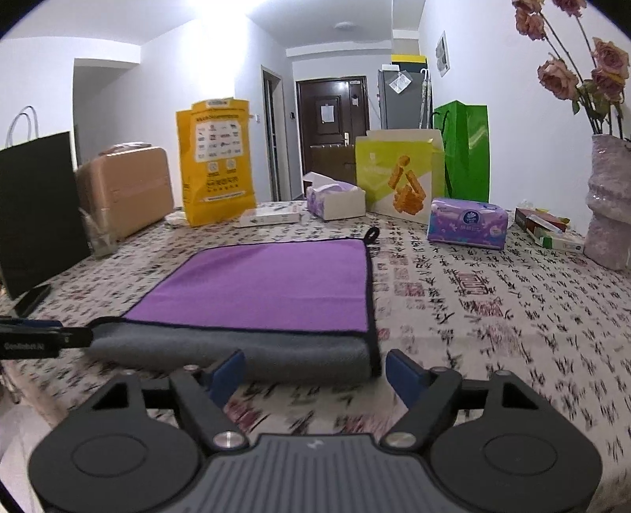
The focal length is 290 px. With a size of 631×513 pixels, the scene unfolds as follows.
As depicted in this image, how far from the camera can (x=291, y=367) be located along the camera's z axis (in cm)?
20.1

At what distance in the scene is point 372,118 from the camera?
420.6 cm

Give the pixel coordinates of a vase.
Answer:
(607, 205)

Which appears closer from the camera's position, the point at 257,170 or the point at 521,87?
the point at 521,87

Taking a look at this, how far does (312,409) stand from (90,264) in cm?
61.1

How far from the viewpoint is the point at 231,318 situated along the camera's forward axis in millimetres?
286

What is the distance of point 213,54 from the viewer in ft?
7.46

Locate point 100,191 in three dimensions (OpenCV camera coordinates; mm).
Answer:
(-526, -228, 545)

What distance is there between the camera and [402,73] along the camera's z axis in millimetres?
2454

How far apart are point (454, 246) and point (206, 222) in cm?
56.7

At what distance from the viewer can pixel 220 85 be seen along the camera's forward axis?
2.43m

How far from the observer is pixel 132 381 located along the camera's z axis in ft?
0.25

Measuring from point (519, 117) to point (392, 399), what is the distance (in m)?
1.21

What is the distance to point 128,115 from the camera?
8.788 feet

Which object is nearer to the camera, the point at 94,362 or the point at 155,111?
the point at 94,362

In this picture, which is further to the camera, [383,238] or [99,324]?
[383,238]

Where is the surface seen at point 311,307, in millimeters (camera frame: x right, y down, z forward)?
(-5, 24, 297)

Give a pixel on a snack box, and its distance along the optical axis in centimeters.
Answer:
[398, 173], 56.3 centimeters

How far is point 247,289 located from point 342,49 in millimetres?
4925
